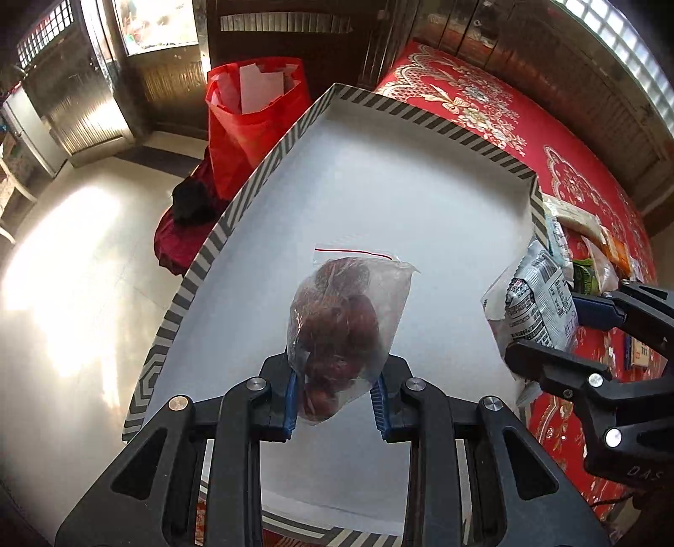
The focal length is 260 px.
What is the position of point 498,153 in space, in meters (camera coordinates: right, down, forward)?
(0.163, -0.120, 0.198)

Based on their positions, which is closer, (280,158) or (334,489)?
(334,489)

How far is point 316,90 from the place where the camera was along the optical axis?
1.615ft

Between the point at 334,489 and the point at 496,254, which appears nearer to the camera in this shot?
the point at 334,489

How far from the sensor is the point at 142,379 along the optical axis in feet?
0.33

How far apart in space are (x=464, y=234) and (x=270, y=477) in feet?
0.74

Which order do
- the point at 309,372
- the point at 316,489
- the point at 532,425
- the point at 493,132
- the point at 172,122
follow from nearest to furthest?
the point at 309,372 < the point at 316,489 < the point at 532,425 < the point at 493,132 < the point at 172,122

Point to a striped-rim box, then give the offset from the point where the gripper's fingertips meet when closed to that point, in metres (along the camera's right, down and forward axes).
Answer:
(379,202), offset (0.036, -0.091, 0.064)

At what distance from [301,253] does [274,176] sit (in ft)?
0.21

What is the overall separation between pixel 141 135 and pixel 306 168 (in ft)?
5.72

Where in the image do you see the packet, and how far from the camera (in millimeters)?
(535, 303), 94 millimeters

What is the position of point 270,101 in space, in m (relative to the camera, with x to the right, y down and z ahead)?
(-0.145, -0.399, 0.487)

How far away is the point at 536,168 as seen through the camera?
25.7 centimetres

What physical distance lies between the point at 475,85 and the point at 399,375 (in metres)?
0.52

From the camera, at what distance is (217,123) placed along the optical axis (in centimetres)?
45.8

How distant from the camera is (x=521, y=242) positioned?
0.20 m

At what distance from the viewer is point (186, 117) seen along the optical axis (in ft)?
3.70

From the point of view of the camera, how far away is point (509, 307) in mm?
97

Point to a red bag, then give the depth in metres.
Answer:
[253,122], 0.335 metres

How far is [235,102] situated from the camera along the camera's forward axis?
0.47 meters
